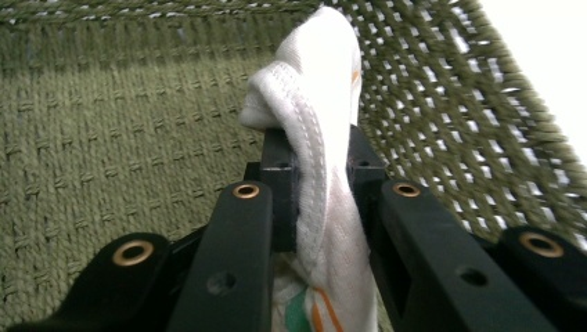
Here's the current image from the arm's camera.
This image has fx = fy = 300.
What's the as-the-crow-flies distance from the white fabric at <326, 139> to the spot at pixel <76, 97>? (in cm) Somewhere around 18cm.
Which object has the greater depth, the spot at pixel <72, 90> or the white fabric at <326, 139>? The spot at pixel <72, 90> is farther.
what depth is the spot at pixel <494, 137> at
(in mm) The depth is 144mm.
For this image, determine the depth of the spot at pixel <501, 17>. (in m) Maybe 0.36m.
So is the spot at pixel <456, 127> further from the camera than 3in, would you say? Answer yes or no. yes
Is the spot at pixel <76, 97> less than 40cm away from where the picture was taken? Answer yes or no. yes
